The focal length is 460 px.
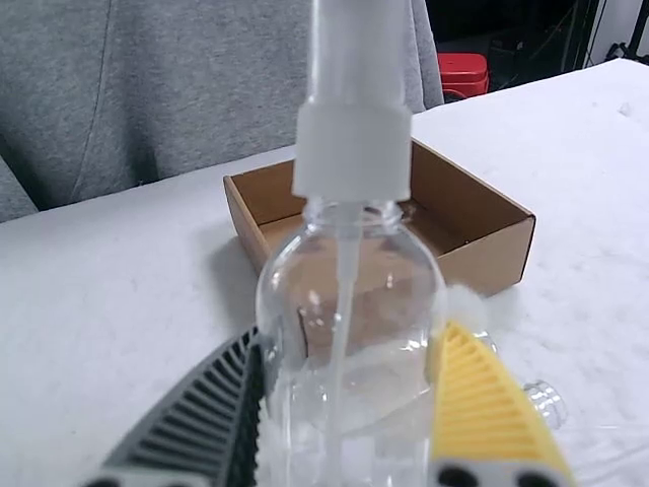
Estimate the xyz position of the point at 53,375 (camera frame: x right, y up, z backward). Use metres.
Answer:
(-0.159, -0.077, -0.267)

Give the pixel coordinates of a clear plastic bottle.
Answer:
(349,294)

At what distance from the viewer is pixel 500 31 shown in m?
1.769

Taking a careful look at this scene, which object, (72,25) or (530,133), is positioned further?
(530,133)

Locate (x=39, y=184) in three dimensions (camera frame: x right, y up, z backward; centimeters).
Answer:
(-26.0, 5.4, -41.6)

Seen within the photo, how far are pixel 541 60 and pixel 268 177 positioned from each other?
1673 mm

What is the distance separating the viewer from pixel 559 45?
1.591 m

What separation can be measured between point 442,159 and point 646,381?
0.183 metres

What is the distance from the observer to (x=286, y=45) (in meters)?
0.416

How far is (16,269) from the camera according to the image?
1.151 feet

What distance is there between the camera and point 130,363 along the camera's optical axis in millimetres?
272

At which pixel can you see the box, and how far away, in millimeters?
(487, 217), 306 millimeters

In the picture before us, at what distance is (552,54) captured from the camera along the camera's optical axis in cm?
162.5

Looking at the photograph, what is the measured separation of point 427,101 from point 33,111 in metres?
0.410

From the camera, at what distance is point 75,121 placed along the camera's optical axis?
0.387m

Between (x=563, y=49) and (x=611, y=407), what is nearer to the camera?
(x=611, y=407)

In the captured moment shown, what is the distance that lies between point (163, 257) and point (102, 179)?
0.420ft

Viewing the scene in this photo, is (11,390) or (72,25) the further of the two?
(72,25)

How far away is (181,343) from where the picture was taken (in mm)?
282
